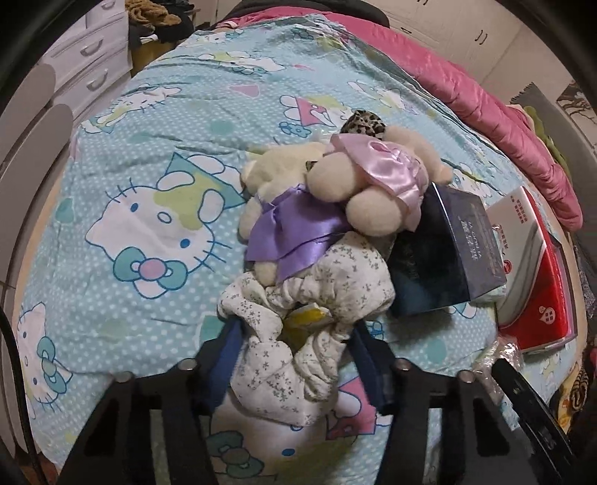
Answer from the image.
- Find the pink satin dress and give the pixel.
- (377, 175)
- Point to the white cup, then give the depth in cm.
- No white cup visible
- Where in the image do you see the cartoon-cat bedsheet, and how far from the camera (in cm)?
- (123, 209), 12.3 centimetres
